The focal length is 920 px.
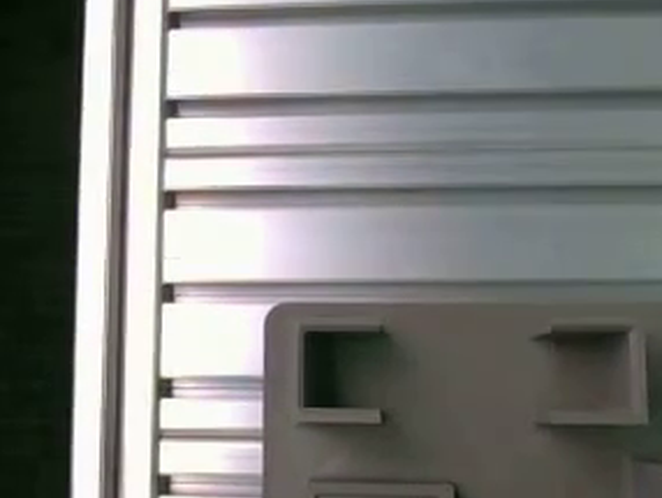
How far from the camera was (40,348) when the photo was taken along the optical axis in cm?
131.7

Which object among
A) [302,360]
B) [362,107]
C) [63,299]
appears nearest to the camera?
[302,360]

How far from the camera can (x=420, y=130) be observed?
395mm

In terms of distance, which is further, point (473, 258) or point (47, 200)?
point (47, 200)

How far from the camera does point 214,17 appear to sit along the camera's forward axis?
412mm

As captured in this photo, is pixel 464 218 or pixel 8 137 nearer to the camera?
pixel 464 218

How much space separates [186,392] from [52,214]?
1.02 metres

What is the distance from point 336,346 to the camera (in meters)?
0.37

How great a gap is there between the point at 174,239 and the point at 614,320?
0.18 metres

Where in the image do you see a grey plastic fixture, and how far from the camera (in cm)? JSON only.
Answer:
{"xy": [549, 485], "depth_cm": 36.2}

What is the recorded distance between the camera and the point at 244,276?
39.4 cm

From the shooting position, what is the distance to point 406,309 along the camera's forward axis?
0.37 m

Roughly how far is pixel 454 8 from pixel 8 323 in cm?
108.5

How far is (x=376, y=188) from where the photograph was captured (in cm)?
39.3

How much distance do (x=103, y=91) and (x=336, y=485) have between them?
20.0 cm

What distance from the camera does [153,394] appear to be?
1.261 feet

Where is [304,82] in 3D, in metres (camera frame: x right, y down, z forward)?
(-0.012, -0.072, 0.402)

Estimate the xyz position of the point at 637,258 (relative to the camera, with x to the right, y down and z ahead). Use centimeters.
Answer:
(12.6, 0.4, 38.2)
